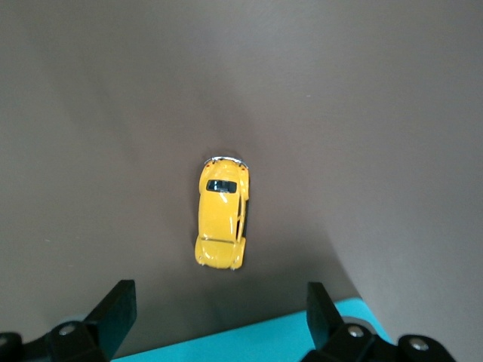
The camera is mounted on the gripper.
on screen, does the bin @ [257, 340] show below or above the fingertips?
below

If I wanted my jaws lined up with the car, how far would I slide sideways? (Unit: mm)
8 mm left

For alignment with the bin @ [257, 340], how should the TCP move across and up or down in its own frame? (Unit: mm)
26 mm right, then 110 mm down

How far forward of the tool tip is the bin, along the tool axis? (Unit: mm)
111 mm

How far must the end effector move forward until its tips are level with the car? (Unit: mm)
94 mm

